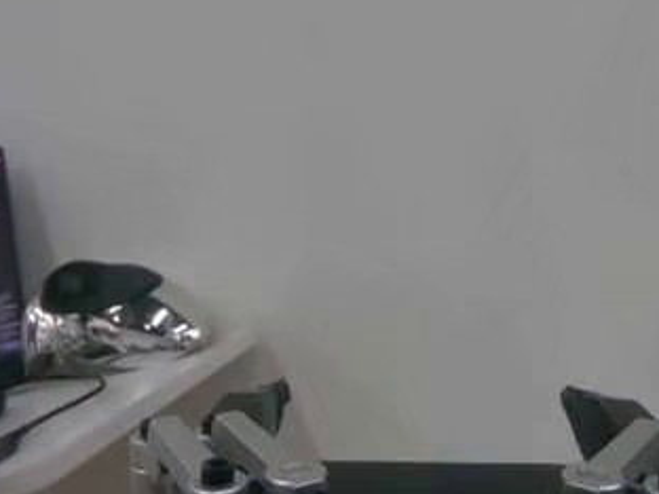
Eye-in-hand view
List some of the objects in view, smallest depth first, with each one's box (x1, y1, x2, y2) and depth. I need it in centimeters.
- silver foil bag: [23, 262, 209, 376], 68.9 cm
- black object: [40, 260, 163, 315], 69.0 cm

